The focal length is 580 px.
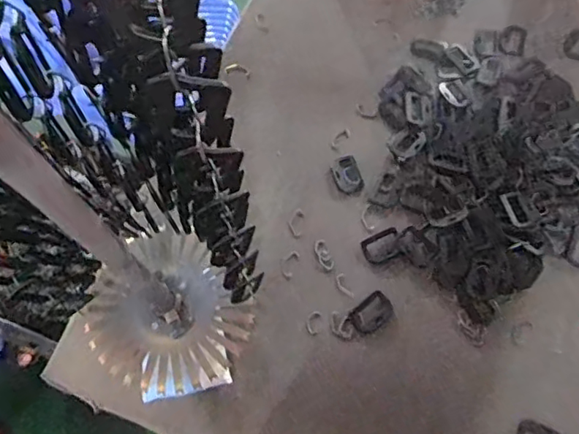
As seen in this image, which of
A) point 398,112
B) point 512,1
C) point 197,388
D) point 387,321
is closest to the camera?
point 197,388

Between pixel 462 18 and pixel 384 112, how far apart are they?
0.843 ft

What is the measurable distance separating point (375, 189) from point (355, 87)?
20.8 cm

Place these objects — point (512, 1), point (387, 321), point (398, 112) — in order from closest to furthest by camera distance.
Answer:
point (387, 321) → point (398, 112) → point (512, 1)

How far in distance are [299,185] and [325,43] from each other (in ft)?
0.99

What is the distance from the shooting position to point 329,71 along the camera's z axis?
3.296 feet

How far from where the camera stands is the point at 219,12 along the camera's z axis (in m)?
1.27

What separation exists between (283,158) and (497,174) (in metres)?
0.33

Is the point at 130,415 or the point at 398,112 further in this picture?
the point at 398,112

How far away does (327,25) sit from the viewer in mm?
1038

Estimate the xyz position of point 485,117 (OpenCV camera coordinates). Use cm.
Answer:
(31.0, -15.8, 91.5)

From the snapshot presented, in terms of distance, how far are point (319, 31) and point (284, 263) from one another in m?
0.45

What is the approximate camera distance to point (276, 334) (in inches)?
31.57

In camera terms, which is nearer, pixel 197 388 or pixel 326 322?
pixel 197 388

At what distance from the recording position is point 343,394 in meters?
0.79

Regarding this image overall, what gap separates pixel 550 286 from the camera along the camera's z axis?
0.80 meters

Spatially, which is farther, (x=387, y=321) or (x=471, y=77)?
(x=471, y=77)

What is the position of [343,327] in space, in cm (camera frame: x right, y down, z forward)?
(7.6, 15.5, 80.7)

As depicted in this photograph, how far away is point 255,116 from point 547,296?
51.3 centimetres

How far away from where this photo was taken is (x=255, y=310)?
814 mm

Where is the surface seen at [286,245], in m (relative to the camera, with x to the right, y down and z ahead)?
(-0.005, 0.041, 0.851)

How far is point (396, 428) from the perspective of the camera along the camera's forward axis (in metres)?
0.77

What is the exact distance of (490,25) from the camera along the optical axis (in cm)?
102.0
